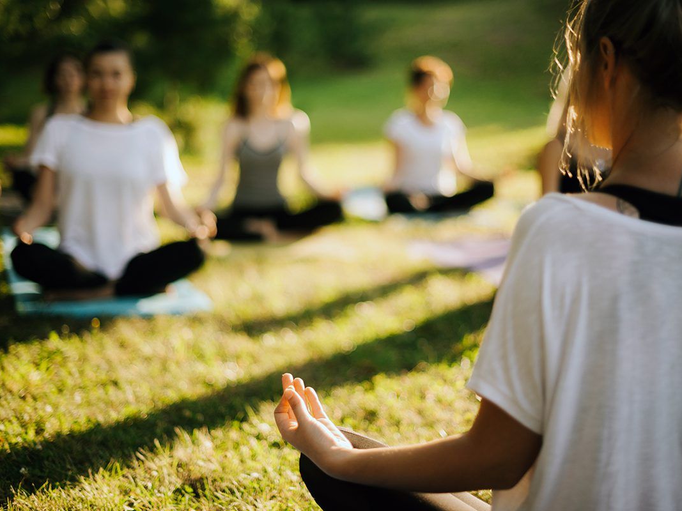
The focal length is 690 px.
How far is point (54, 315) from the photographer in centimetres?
410

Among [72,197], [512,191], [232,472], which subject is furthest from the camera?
[512,191]

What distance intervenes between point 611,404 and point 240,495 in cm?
166

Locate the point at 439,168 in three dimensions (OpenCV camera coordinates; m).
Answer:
(1.05, -0.93, 7.35)

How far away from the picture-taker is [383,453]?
1359mm

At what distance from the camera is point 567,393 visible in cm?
117

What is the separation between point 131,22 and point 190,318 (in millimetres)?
6063

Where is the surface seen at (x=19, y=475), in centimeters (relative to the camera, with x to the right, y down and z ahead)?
(-119, 81, 256)

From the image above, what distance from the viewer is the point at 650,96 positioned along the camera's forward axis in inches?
47.0

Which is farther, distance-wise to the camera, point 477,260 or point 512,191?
point 512,191

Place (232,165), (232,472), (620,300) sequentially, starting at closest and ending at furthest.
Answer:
(620,300), (232,472), (232,165)

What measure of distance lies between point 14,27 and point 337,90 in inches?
628

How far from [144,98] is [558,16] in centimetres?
1775

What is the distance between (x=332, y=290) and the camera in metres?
4.98

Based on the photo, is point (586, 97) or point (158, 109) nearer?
point (586, 97)

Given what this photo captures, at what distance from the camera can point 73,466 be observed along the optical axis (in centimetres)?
262

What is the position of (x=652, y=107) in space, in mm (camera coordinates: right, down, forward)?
(548, -261, 1204)

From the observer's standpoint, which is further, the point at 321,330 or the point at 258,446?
the point at 321,330

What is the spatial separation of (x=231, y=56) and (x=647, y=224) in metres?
9.01

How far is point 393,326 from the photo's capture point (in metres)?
4.35

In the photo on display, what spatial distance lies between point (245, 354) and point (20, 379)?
1121mm

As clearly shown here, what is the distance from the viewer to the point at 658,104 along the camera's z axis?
1200mm

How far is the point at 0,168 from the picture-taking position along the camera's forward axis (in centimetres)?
855
